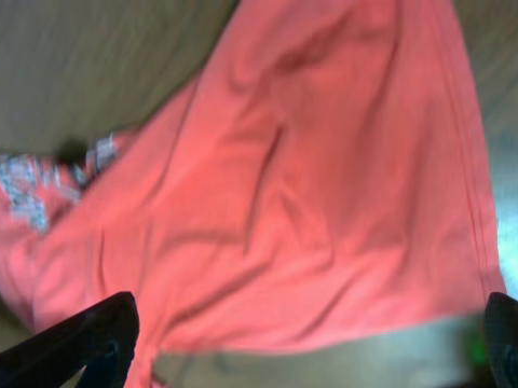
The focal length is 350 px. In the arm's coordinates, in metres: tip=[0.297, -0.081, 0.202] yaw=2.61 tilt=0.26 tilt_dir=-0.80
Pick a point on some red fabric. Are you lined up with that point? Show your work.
Red fabric: at (284, 216)
Spot straight below the gripper: (374, 146)
Gap right in the image ~ -0.081 m
Gap up in the image ~ -0.075 m
Image right, in the arm's axes = (cos(yaw), sin(yaw)) = (cos(2.61), sin(2.61)) = (-0.862, 0.507)
Image up, in the arm's axes = (-sin(yaw), cos(yaw)) = (-0.507, -0.862)
Move = gap right * image right + gap up * image up = -0.081 * (-0.862, 0.507) + (-0.075) * (-0.507, -0.862) = (0.108, 0.024) m
Target = tip + move = (0.297, -0.081) + (0.108, 0.024) = (0.405, -0.057) m
Length of the move = sqrt(0.108**2 + 0.024**2) = 0.111 m
Lined up (within 0.02 m)? 0.111 >= 0.02, so no
